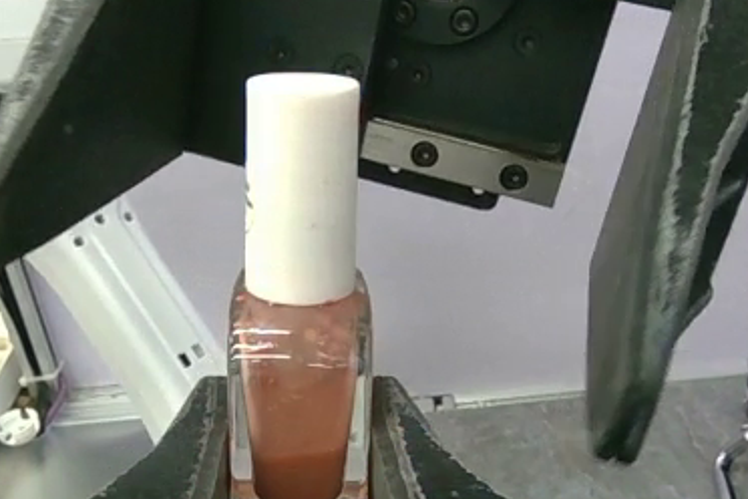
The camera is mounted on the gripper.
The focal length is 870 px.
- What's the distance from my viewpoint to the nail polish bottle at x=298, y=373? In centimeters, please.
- 11.6cm, roughly.
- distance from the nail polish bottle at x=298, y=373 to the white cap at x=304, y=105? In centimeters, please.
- My estimate is 3.5cm.
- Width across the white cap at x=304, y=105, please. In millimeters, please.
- Probably around 15mm.
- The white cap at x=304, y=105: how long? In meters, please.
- It comes to about 0.031m.
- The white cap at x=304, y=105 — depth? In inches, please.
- Approximately 4.4in.
